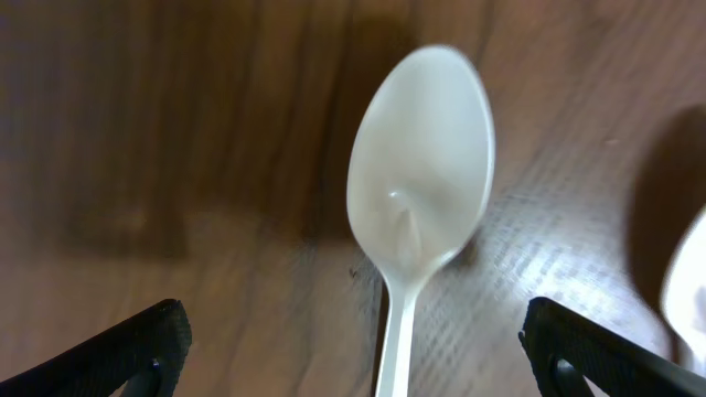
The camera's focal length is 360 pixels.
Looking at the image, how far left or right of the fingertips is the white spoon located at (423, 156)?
0.8 inches to the right
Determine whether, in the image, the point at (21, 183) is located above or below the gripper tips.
Above
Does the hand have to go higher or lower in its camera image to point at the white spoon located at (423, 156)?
Up
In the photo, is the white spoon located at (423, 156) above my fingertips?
Yes
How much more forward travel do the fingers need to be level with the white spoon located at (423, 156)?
0.9 inches
